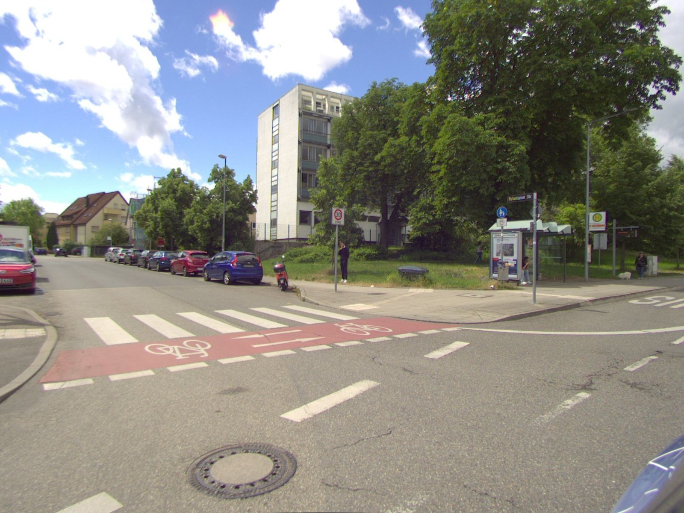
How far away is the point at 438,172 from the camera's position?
2638 centimetres

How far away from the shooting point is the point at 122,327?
8.08 metres

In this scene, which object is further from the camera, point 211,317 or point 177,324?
point 211,317

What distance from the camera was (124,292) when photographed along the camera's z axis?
14196 millimetres

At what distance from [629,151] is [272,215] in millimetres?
36095

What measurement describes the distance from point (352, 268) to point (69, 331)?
17.4 m

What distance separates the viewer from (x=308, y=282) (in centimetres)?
1918

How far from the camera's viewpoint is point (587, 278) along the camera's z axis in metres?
22.4

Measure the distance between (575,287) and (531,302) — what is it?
17.0 ft

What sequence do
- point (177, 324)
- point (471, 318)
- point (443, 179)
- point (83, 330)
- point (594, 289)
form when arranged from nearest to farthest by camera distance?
point (83, 330), point (177, 324), point (471, 318), point (594, 289), point (443, 179)

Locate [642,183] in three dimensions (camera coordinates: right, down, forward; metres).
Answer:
(19.91, -4.66, 29.15)

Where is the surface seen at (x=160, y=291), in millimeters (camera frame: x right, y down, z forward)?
(-6508, 1204, 14865)

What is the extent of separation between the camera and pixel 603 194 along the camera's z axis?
104ft

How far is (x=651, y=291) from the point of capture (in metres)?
17.2

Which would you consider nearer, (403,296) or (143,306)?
(143,306)

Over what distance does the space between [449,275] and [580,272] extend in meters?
11.7

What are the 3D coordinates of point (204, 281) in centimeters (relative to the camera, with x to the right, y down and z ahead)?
(-657, 113, 1991)

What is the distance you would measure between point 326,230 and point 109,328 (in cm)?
1441

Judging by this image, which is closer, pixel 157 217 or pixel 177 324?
pixel 177 324

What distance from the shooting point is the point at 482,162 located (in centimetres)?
2124

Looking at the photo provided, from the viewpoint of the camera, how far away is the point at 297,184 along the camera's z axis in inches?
1831

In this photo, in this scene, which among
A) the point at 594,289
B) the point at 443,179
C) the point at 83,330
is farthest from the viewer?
the point at 443,179

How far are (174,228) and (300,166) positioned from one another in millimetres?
15003
